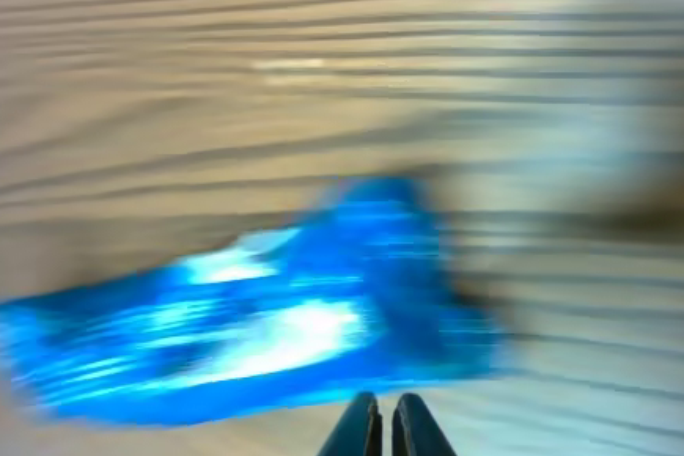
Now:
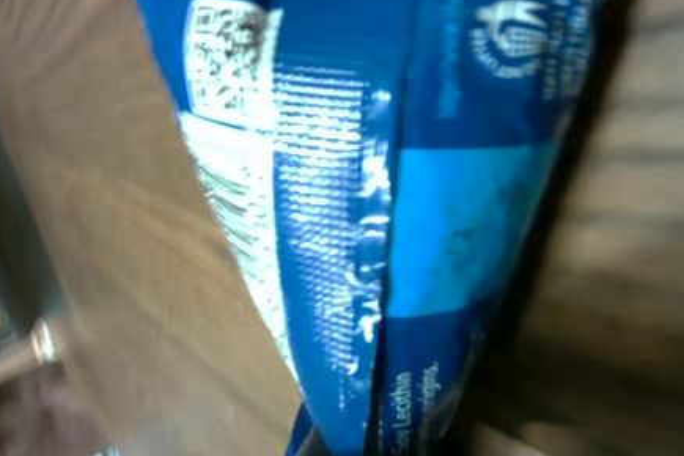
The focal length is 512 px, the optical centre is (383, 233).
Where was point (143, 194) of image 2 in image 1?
hidden
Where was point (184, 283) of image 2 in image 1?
hidden
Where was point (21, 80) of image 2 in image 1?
out of view
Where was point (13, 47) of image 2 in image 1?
out of view
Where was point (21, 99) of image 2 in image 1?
out of view
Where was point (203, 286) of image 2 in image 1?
hidden
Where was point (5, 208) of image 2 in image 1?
out of view
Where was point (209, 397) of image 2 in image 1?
out of view
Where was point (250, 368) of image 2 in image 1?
out of view
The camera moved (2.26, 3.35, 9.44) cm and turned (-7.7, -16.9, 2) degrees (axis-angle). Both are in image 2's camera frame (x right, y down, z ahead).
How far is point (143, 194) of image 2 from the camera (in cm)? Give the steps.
Match in image 1: hidden, so can't triangulate
Depth ≈ 19.1 cm
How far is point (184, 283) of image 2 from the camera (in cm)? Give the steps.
Match in image 1: hidden, so can't triangulate
Depth ≈ 19.4 cm
